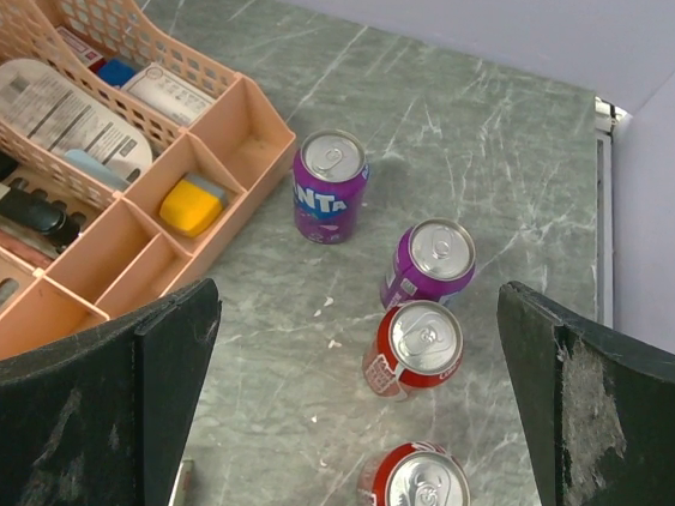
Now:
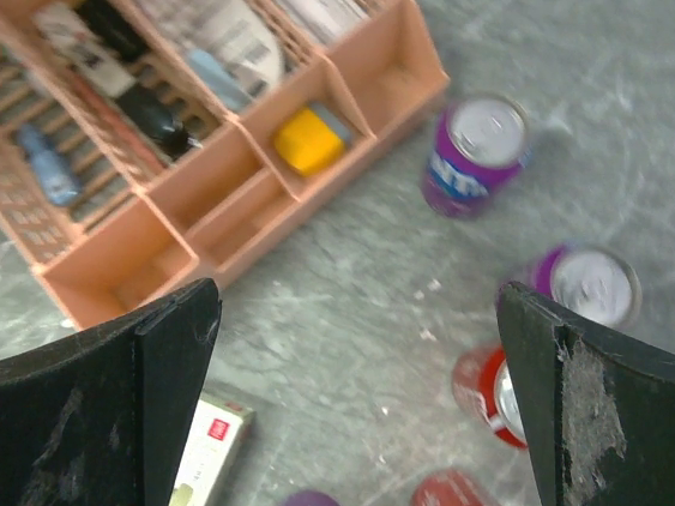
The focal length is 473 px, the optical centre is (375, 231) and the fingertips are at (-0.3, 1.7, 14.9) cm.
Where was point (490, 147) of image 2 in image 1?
[336, 168]
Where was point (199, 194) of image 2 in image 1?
[98, 270]
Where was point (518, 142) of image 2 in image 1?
[357, 161]
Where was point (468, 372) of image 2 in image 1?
[374, 363]
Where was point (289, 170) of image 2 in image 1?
[178, 234]
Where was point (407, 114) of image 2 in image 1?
[268, 169]
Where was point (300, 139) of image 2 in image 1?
[182, 205]
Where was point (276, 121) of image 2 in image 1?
[157, 195]
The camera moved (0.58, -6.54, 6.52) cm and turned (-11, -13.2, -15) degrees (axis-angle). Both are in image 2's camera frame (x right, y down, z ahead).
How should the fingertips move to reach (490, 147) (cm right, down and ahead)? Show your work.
Same point in image 1: (336, 168)
Lens distortion: small
With the camera's turn undone = (336, 168) rotated by (11, 13.2, 15) degrees = (477, 77)
Disparity in y = 77 - 147 = -70 px
Pixels from centre = 77 - 231 = -154 px
Depth = (focal length * move down - pixels from centre * move ahead) / disparity = (473 * (-6.54) - (-154) * 6.52) / (-70) = (-3093.42 - (-1004.08)) / (-70) = -2089.34 / (-70) = 29.8 cm
Right of the camera = (x - centre x) * depth / focal length = (490 - 375) * 29.8 / 473 = 7.2 cm
Down from the camera = (y - centre y) * depth / focal length = (147 - 231) * 29.8 / 473 = -5.3 cm
From the fingertips = (right, down, depth) - fingertips = (7.2, -5.3, 29.8) - (-0.3, 1.7, 14.9) = (7.5, -7.0, 14.9) cm
If I closed now, would that point be between the fingertips? no
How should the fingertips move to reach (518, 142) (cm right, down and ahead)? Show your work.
Same point in image 1: (357, 161)
Lens distortion: small
With the camera's turn undone = (357, 161) rotated by (11, 13.2, 15) degrees = (501, 75)
Disparity in y = 75 - 142 = -67 px
Pixels from centre = 75 - 231 = -156 px
Depth = (focal length * move down - pixels from centre * move ahead) / disparity = (473 * (-6.54) - (-156) * 6.52) / (-67) = (-3093.42 - (-1017.12)) / (-67) = -2076.3 / (-67) = 31.0 cm
Right of the camera = (x - centre x) * depth / focal length = (518 - 375) * 31.0 / 473 = 9.4 cm
Down from the camera = (y - centre y) * depth / focal length = (142 - 231) * 31.0 / 473 = -5.8 cm
From the fingertips = (right, down, depth) - fingertips = (9.4, -5.8, 31.0) - (-0.3, 1.7, 14.9) = (9.7, -7.5, 16.1) cm
If I closed now, would that point be between the fingertips? no
